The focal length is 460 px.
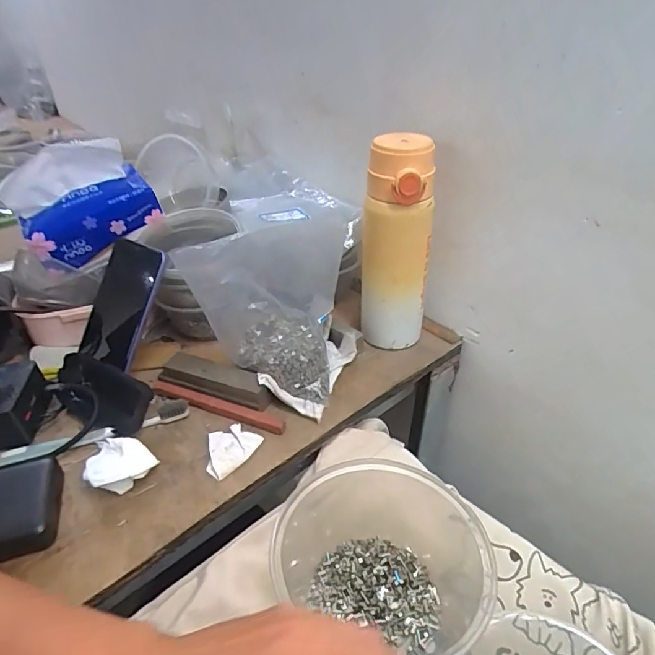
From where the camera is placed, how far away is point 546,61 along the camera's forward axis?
0.355m

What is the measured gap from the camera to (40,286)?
507mm

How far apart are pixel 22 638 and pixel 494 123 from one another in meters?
0.470

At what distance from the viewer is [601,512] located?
477 mm

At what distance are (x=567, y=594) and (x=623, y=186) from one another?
314 millimetres

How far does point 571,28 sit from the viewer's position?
33.5 centimetres

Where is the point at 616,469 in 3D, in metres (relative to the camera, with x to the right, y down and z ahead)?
(0.276, 0.136, 0.444)

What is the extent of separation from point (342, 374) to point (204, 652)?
0.325 m

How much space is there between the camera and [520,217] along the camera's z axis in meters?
0.439

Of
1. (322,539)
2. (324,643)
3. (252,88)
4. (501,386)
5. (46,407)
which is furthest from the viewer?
(252,88)

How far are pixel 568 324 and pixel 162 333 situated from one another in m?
0.446

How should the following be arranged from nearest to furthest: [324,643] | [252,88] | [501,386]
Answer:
[324,643] < [501,386] < [252,88]

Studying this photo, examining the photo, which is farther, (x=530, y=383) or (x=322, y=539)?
(x=530, y=383)

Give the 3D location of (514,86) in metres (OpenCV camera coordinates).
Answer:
(0.153, -0.197, 0.380)

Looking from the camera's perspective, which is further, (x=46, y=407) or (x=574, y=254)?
(x=46, y=407)

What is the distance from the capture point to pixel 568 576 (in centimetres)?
36.2

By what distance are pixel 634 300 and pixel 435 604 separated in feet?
0.966

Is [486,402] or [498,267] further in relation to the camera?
[486,402]

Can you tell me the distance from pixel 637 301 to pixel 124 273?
0.516 meters

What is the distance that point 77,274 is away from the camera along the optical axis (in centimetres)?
51.3

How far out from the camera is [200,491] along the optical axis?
38.9 centimetres

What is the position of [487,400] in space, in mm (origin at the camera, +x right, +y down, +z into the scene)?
(188, 85, 544)

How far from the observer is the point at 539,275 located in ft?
1.481
